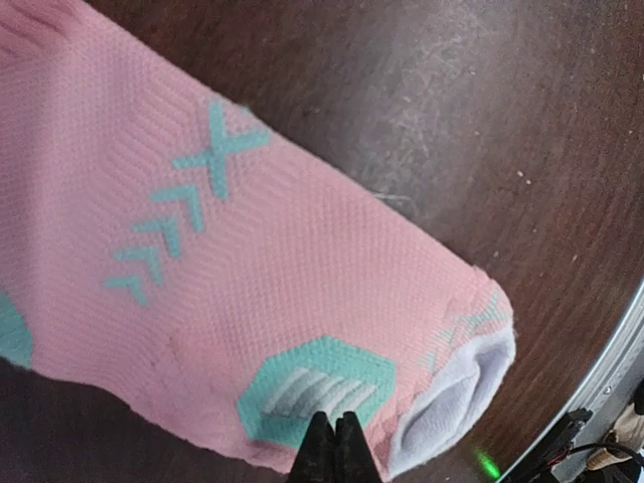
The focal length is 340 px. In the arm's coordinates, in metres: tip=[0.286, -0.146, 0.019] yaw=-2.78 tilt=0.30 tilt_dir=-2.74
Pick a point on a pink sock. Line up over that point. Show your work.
Pink sock: at (195, 271)
Spot straight below the gripper: (320, 392)
Error right in the image ≈ -0.030 m
Error up in the image ≈ 0.053 m
Image right, in the arm's axes = (cos(yaw), sin(yaw)) = (cos(-2.78), sin(-2.78)) = (-0.935, -0.354)
Image up, in the arm's axes = (-sin(yaw), cos(yaw)) = (0.354, -0.935)
Move = error right × image right + error up × image up = -0.030 × (-0.935, -0.354) + 0.053 × (0.354, -0.935) = (0.047, -0.039) m
New position = tip + move = (0.286, -0.146) + (0.047, -0.039) = (0.333, -0.185) m
Length of the move = √(0.047² + (-0.039)²) = 0.061 m
Lined up before moving (within 0.02 m)? 0.061 ≥ 0.02, so no
